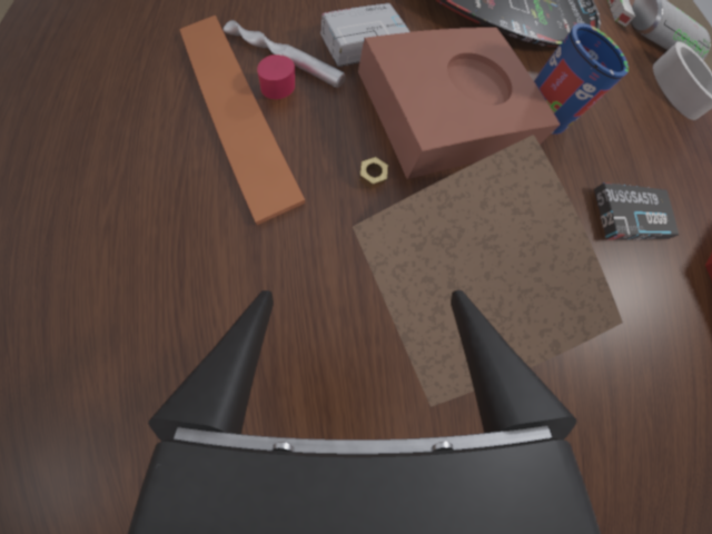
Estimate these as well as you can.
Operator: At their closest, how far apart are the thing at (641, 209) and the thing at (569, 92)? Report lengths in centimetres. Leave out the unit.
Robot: 5
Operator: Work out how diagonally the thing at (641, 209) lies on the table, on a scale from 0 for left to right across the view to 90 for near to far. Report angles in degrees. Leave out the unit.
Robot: 4
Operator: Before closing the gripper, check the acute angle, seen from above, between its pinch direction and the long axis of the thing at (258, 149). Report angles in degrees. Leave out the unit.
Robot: 62
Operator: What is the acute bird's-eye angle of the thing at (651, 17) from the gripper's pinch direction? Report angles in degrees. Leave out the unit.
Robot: 3
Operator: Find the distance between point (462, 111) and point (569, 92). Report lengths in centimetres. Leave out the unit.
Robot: 9
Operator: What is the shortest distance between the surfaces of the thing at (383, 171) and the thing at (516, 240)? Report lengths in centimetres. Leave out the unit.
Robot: 2
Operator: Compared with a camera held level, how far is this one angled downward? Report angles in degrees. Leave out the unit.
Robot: 76
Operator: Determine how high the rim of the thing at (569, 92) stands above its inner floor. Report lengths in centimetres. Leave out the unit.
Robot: 8
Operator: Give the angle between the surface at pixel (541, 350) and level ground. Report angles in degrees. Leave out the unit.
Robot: 29
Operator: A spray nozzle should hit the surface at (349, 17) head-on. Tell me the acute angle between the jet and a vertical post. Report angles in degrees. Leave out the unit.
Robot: 0
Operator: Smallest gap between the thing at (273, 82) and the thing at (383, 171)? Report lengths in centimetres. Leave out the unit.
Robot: 8
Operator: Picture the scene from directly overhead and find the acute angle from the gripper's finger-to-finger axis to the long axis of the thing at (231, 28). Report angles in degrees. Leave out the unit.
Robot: 33
